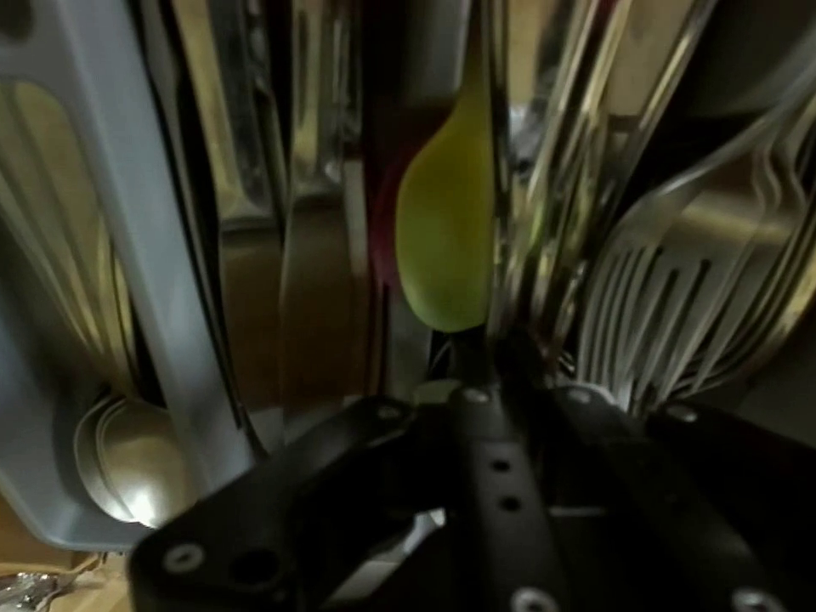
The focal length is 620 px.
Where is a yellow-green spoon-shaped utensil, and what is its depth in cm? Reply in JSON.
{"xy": [448, 229], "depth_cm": 14.3}
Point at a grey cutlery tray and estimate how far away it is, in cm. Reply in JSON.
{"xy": [108, 171], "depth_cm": 12.2}
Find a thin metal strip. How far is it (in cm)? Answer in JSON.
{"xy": [499, 171], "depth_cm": 13.5}
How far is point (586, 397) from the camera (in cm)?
12.8
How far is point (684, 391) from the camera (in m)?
0.18
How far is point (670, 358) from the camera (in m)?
0.17
